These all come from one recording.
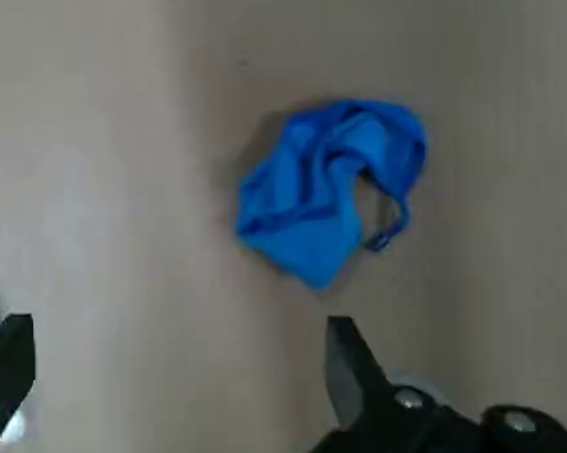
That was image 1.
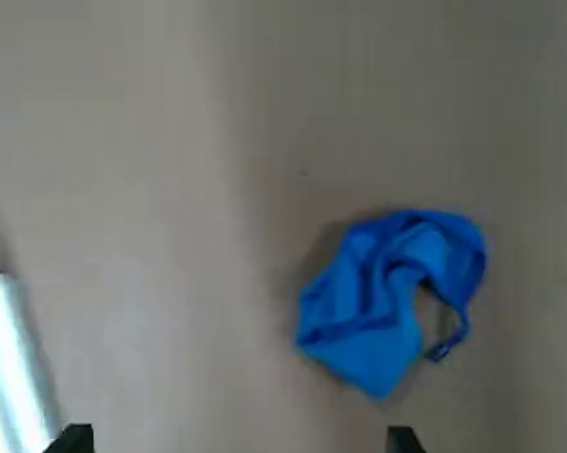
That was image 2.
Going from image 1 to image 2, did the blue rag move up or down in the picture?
down
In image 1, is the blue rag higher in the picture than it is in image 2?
yes
